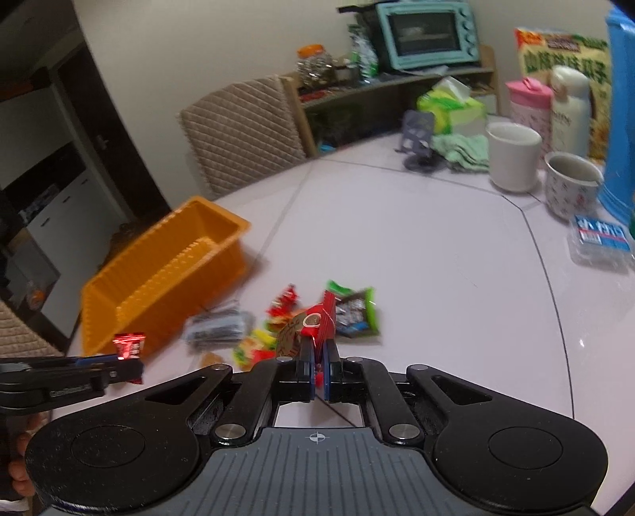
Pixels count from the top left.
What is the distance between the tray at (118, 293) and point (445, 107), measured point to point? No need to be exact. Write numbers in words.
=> twenty-seven inches
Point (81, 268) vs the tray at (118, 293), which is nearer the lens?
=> the tray at (118, 293)
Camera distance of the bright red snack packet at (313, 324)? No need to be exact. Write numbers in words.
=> six inches
